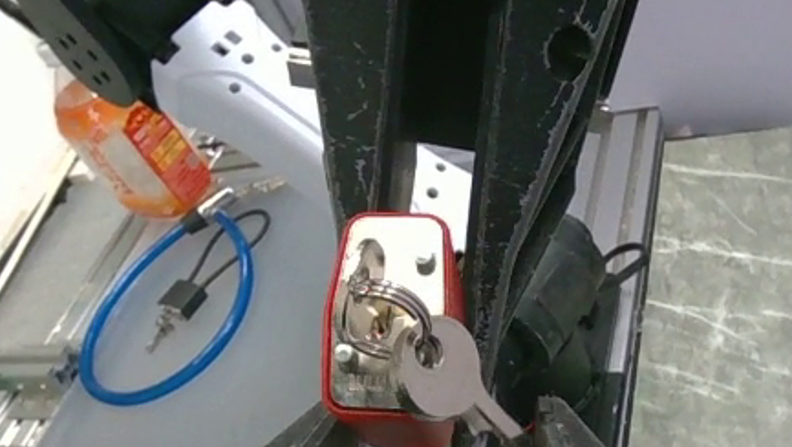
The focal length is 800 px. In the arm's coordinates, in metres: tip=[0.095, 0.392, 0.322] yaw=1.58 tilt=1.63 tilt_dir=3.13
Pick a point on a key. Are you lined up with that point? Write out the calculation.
Key: at (445, 394)
Going straight down, the gripper lands at: (442, 413)
Offset right in the image ≈ 0.012 m
Offset up in the image ≈ -0.019 m, after correcting for the viewing angle (in raw pixels, the point is above the landing spot)
Image right, in the arm's axes = (cos(yaw), sin(yaw)) = (cos(1.58), sin(1.58)) = (-0.009, 1.000)
Image up, in the arm's axes = (-sin(yaw), cos(yaw)) = (-1.000, -0.009)
Move = offset right · image right + offset up · image up = 0.012 · (-0.009, 1.000) + (-0.019) · (-1.000, -0.009) = (0.019, 0.012) m
Goal = tip + move = (0.095, 0.392) + (0.019, 0.012) = (0.114, 0.404) m
Distance to move = √(0.019² + 0.012²) = 0.022 m
Lined up (within 0.02 m)? 0.022 ≥ 0.02, so no
